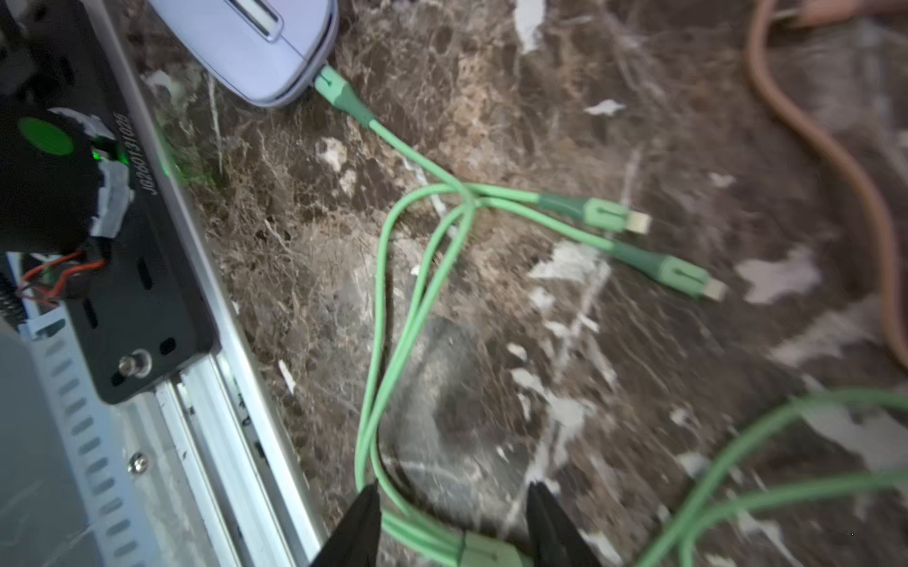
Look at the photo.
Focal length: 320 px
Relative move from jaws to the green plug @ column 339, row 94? 4.9 cm to the left, 9.5 cm up and 9.3 cm forward to reach the green plug @ column 339, row 94.
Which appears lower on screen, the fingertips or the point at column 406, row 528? The point at column 406, row 528 is lower in the 2D image.
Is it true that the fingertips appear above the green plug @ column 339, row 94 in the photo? No.
